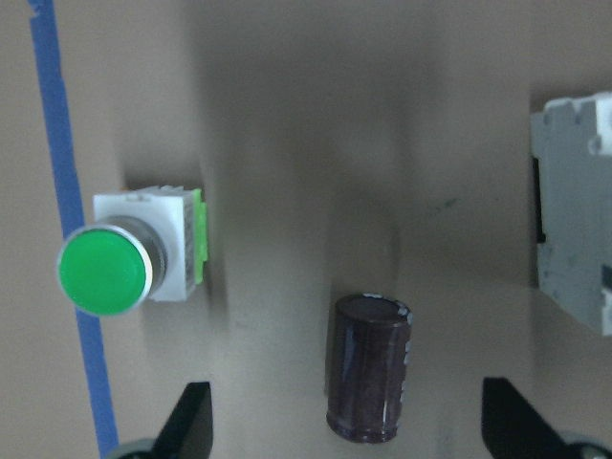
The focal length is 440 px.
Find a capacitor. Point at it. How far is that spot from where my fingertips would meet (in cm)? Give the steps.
Where the fingertips would meet: at (342, 389), depth ~ 16.0 cm
Capacitor: at (370, 349), depth ~ 16.4 cm
Ahead = object depth - fingertip depth = 16.4 - 16.0 = 0.4 cm
Right of the fingertips ~ 1.1 cm
Down from the fingertips ~ -1.4 cm
Total distance = sqrt(ahead**2 + right**2 + down**2) = sqrt(0.4**2 + 1.1**2 + (-1.4)**2) = 1.8 cm
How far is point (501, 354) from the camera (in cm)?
19.2
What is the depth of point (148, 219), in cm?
14.4
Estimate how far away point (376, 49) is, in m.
0.167
